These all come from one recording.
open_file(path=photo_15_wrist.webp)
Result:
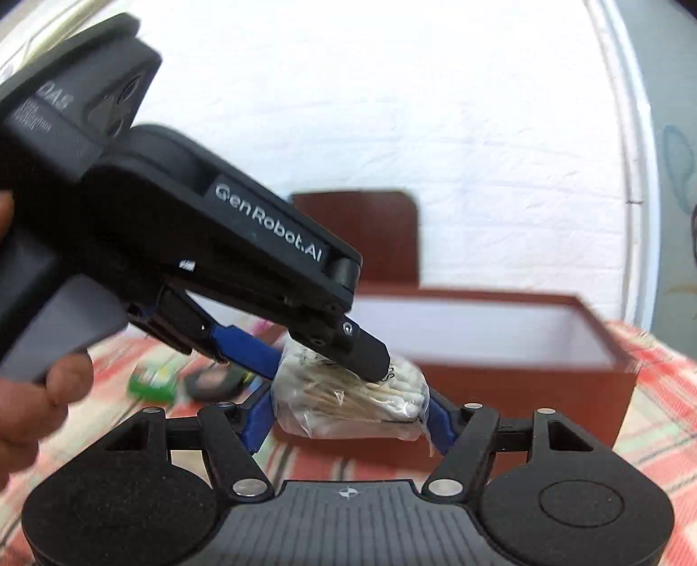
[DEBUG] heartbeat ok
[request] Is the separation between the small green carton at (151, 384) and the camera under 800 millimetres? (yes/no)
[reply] yes
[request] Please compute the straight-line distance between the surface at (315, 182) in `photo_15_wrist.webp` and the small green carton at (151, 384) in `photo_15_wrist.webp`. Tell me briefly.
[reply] Roughly 392 millimetres in a straight line.
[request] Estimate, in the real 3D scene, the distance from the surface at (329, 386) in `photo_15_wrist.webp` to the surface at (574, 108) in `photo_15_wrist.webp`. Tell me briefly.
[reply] 668 millimetres or so.
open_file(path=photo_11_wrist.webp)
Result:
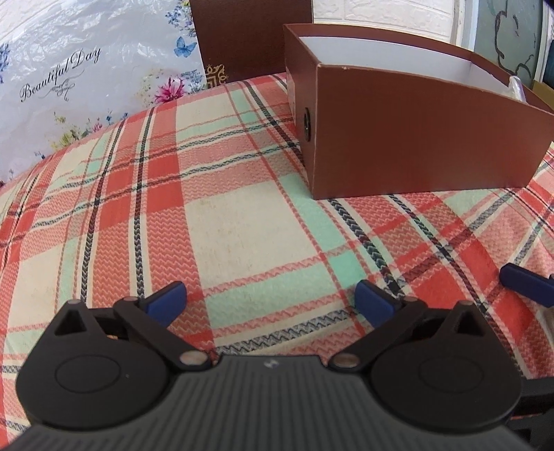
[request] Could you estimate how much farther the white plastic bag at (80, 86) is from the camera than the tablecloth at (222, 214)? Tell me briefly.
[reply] The white plastic bag at (80, 86) is 98 millimetres farther back.
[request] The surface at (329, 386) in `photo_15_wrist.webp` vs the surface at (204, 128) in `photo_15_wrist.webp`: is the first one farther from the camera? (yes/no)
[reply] no
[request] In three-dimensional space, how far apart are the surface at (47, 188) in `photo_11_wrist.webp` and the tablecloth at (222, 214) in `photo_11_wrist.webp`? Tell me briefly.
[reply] ~249 millimetres
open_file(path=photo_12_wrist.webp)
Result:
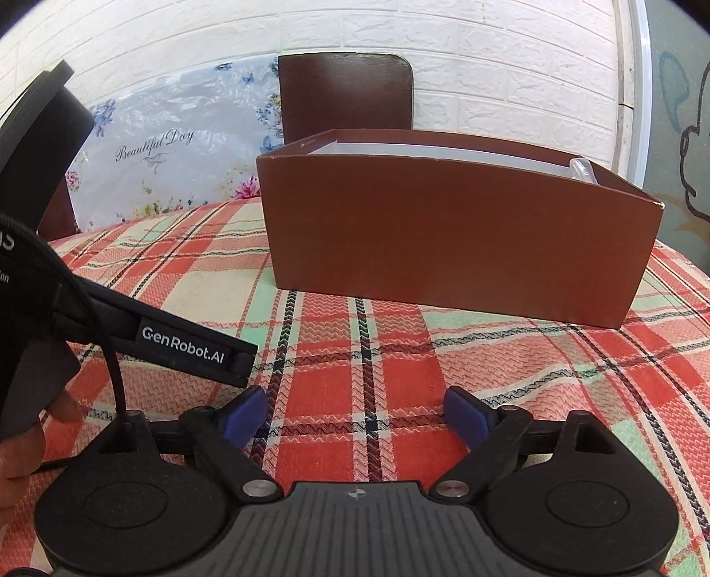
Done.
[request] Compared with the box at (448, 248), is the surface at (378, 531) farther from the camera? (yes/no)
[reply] no
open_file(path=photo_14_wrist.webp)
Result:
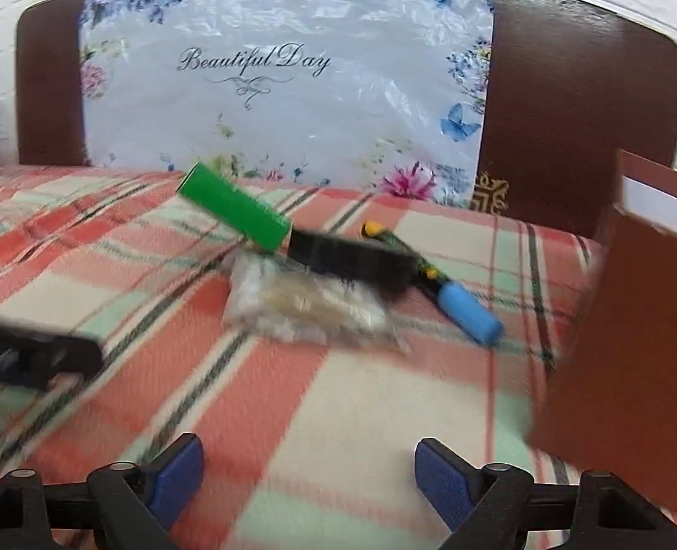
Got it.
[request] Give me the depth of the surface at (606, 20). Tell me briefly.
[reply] Estimated at 311 millimetres.
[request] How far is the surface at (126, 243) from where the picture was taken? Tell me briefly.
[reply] I'd say 295 millimetres.
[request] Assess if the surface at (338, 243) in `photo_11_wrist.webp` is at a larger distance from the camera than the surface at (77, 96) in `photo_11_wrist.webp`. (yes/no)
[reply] no
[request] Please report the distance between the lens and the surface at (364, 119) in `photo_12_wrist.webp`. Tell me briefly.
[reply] About 430 millimetres.
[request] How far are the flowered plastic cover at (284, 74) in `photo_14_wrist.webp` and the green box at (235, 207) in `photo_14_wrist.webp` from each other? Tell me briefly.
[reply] approx 256 millimetres
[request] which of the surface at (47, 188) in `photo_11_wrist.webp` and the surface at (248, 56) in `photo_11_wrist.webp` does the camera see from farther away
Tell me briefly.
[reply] The surface at (248, 56) in `photo_11_wrist.webp` is farther.
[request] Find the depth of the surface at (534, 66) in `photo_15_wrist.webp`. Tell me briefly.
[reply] The depth is 450 millimetres.
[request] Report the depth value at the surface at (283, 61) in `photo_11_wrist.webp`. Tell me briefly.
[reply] 375 millimetres, roughly.
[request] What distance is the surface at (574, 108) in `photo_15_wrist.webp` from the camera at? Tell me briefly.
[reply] Roughly 455 millimetres from the viewpoint.
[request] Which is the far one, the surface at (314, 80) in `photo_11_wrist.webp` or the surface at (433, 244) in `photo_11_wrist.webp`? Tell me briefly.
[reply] My answer is the surface at (433, 244) in `photo_11_wrist.webp`.
